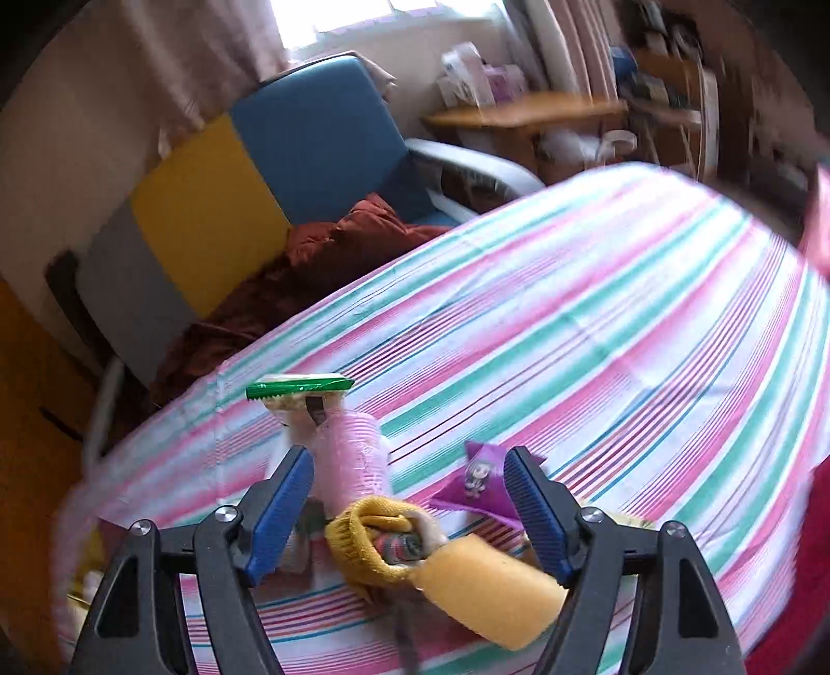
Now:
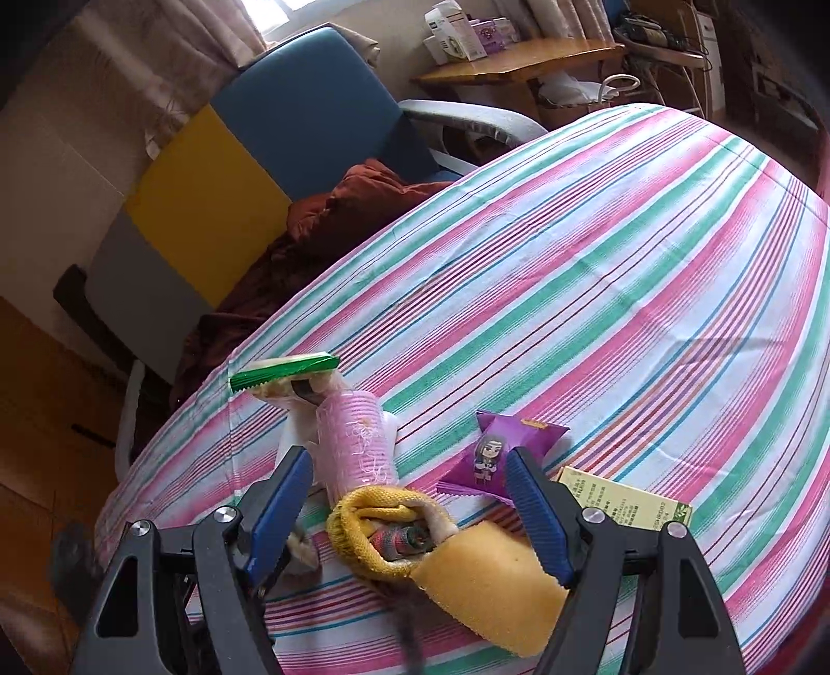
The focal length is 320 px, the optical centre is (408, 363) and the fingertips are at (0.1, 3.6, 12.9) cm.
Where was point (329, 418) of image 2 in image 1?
[332, 435]
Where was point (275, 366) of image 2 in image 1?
[291, 381]
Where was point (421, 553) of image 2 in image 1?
[416, 559]
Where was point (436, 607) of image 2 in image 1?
[433, 608]
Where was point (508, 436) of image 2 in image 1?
[495, 461]
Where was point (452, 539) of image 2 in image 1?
[445, 547]
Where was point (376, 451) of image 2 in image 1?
[375, 468]
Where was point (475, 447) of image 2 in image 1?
[466, 469]
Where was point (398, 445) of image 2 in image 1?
[390, 466]
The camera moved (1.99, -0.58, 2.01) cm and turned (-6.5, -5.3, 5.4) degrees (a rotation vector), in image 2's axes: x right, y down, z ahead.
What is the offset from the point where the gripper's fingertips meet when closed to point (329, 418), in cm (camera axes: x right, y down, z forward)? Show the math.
In image 1: (332, 435)
Lens distortion: small
Corrected for the turn = (332, 435) rotated by (6.5, 5.3, -5.4) degrees = (369, 402)
Disparity in x = 369 - 329 = 40 px
Pixels from centre = 369 - 408 = -39 px
Depth = (focal length * move right - pixels from centre * move ahead) / disparity = (320 * 1.99 - (-39) * 2.01) / 40 = (636.8 - (-78.39)) / 40 = 715.19 / 40 = 17.9 cm
Right of the camera: about -4.6 cm
Down from the camera: about 3.2 cm
Offset = (right, down, depth) - fingertips = (-4.6, 3.2, 17.9) - (0.1, 3.6, 12.9) = (-4.7, -0.4, 5.0) cm
Would closing now pinch that exact spot? no
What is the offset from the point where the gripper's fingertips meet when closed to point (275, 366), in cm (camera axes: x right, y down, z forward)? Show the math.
In image 1: (291, 381)
Lens distortion: small
Corrected for the turn = (291, 381) rotated by (6.5, 5.3, -5.4) degrees = (324, 354)
Disparity in x = 324 - 275 = 49 px
Pixels from centre = 324 - 408 = -84 px
Depth = (focal length * move right - pixels from centre * move ahead) / disparity = (320 * 1.99 - (-84) * 2.01) / 49 = (636.8 - (-168.84)) / 49 = 805.64 / 49 = 16.4 cm
Right of the camera: about -7.3 cm
Down from the camera: about 0.2 cm
Offset = (right, down, depth) - fingertips = (-7.3, 0.2, 16.4) - (0.1, 3.6, 12.9) = (-7.4, -3.4, 3.5) cm
Would closing now pinch that exact spot? no
